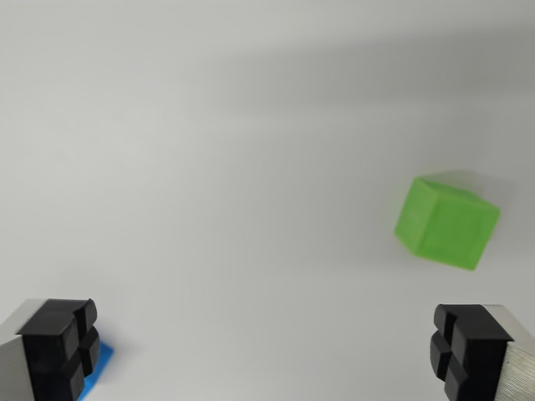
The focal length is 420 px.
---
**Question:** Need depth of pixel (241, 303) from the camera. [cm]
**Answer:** Roughly 41.0 cm

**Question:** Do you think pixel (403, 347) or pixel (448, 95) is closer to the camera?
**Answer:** Pixel (448, 95)

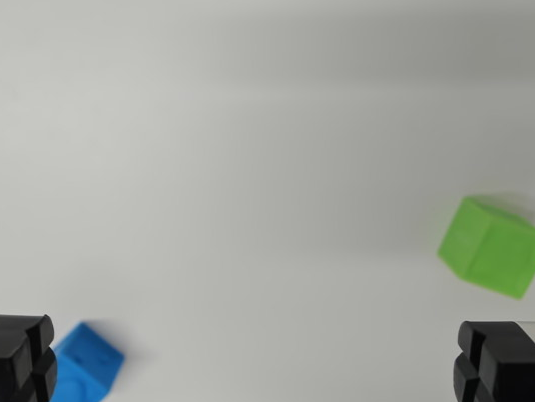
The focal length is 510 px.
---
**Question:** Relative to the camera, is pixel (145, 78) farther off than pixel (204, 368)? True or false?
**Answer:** False

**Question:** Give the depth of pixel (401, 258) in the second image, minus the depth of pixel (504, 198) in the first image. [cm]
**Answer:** 6.3 cm

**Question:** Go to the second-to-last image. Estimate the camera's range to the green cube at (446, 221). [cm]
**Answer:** Roughly 33.6 cm

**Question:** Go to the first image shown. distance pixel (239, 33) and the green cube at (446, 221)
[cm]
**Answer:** Roughly 22.4 cm

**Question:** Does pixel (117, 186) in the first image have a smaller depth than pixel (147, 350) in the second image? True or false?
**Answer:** True

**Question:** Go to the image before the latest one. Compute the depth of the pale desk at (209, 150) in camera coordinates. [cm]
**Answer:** Roughly 37.0 cm

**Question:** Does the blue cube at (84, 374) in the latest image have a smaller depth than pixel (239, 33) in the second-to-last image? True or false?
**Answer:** False

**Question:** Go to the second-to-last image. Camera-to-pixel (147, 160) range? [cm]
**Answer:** Roughly 37.1 cm

